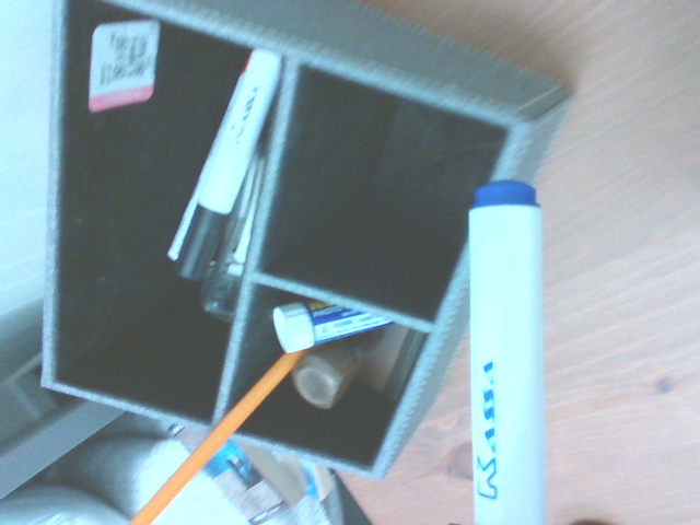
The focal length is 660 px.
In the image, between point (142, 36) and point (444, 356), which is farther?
point (444, 356)

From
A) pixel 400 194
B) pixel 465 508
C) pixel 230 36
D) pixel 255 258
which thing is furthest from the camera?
pixel 465 508

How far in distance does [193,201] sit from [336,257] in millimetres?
77

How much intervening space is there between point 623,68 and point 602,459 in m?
0.18

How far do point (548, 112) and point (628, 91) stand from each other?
5.4cm

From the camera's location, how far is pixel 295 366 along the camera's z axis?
0.28m

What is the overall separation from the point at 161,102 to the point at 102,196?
0.143 feet

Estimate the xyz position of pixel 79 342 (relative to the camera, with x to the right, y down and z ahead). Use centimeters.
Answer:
(-11.5, 3.7, 28.2)

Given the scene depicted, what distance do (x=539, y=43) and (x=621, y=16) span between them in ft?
0.10

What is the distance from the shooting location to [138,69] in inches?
9.63

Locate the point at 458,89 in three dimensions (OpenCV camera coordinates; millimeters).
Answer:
(33, -52, 206)

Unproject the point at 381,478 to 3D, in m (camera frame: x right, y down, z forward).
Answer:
(0.013, 0.095, 0.285)

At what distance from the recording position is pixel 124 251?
0.924 feet

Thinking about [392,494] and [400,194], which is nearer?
[400,194]

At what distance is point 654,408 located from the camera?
28.9 cm

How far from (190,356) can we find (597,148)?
0.657 feet

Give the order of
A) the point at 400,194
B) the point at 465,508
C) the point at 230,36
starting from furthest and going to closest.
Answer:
the point at 465,508, the point at 400,194, the point at 230,36

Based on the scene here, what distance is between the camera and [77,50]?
0.709ft

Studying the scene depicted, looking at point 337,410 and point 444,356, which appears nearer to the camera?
point 444,356

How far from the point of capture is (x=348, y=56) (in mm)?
205

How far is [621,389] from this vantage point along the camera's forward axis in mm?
293

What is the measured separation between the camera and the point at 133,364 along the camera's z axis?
0.30m

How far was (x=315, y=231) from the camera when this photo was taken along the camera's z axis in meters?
0.27
